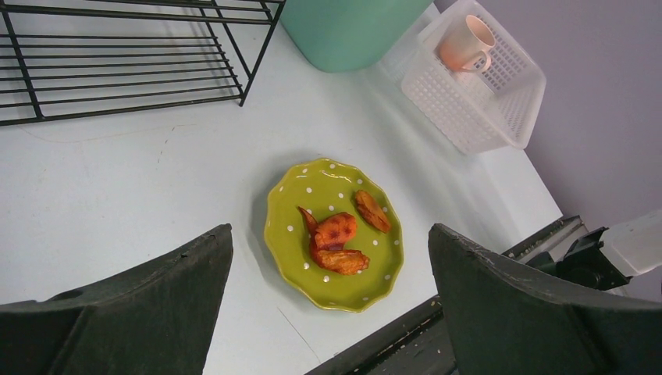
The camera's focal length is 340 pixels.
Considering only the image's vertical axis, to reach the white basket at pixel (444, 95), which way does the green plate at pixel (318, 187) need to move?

Up.

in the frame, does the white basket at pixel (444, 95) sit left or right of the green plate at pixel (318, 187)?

Right.

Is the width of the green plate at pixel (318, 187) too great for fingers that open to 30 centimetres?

Nope.

